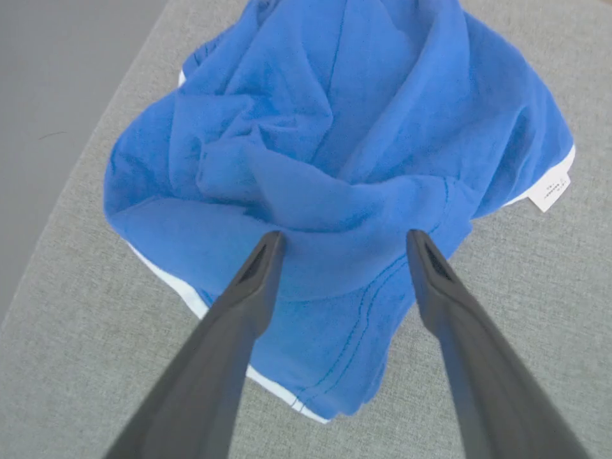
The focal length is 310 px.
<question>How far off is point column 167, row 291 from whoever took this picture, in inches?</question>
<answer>About 7 inches.</answer>
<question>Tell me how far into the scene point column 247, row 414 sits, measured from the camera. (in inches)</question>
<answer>About 6 inches.</answer>
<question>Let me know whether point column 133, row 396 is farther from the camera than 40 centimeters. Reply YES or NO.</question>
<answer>NO.</answer>
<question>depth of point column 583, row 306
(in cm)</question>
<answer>About 16 centimeters.</answer>
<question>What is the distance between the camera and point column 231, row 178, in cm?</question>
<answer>About 14 centimeters.</answer>
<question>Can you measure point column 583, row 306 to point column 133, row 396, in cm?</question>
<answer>About 25 centimeters.</answer>
